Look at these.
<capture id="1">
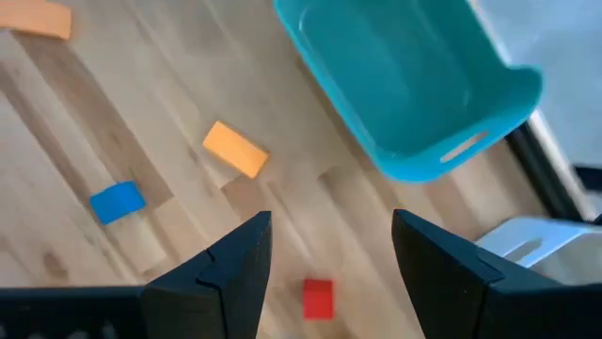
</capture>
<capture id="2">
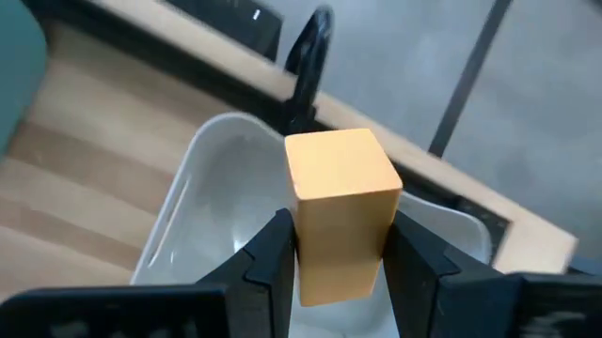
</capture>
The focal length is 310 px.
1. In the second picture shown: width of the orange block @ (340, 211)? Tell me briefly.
2.8 centimetres
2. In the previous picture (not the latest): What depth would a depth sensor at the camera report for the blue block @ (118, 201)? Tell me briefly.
Looks like 29.0 centimetres.
